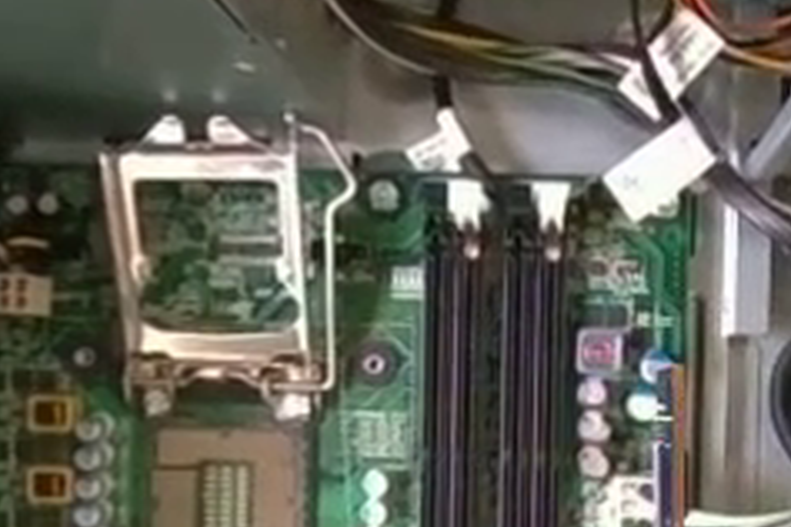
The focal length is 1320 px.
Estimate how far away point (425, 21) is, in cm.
33.3
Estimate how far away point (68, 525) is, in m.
0.341
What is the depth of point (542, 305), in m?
0.334
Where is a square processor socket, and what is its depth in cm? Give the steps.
Position in the image: (225, 485)
Edge pixels: (151, 505), (308, 505)
Apparent size = 308 - 151 = 157 px
Real size ≈ 4.1 cm
Distance from the camera = focal length * real size / apparent size = 1320 * 4.1 / 157 = 34.5 cm
